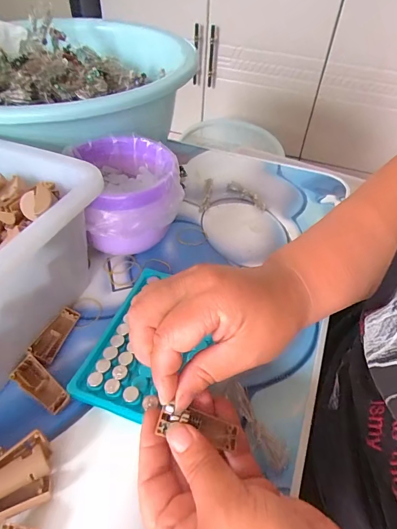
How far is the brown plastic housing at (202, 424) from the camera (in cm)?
21.4
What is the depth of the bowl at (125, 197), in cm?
36.4
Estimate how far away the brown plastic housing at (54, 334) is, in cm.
29.2
